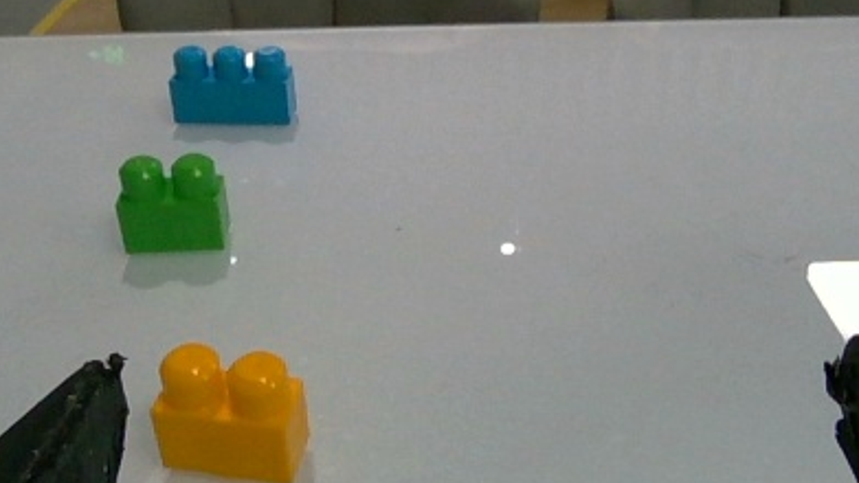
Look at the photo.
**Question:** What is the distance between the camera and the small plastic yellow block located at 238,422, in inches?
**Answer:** About 15.1 in

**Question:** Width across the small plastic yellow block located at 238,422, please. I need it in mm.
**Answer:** About 68 mm

